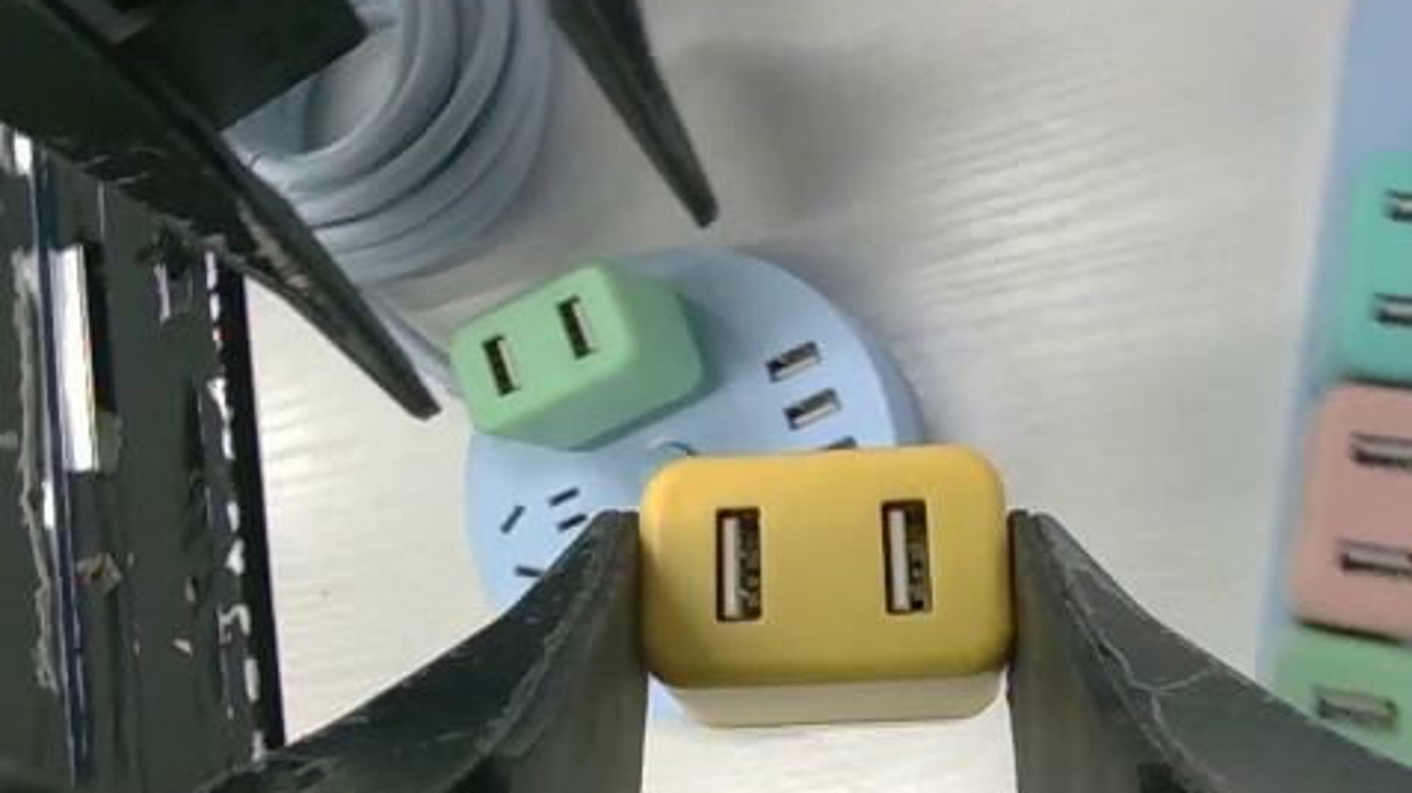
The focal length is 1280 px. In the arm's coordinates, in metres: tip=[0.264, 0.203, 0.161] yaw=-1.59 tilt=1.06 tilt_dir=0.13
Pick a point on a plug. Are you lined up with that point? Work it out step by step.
Plug: pixel (578, 359)
Going straight down, the gripper lands at: (832, 535)
Gap right in the image ≈ -0.074 m
Gap up in the image ≈ 0.039 m
Image right, in the arm's axes = (cos(yaw), sin(yaw)) = (cos(-1.59), sin(-1.59)) = (-0.019, -1.000)
Image up, in the arm's axes = (-sin(yaw), cos(yaw)) = (1.000, -0.019)
Move = gap right × image right + gap up × image up = -0.074 × (-0.019, -1.000) + 0.039 × (1.000, -0.019) = (0.040, 0.073) m
Goal = tip + move = (0.264, 0.203) + (0.040, 0.073) = (0.304, 0.276) m
Distance to move = √(0.040² + 0.073²) = 0.083 m
Lined up (within 0.02 m)? 0.083 ≥ 0.02, so no
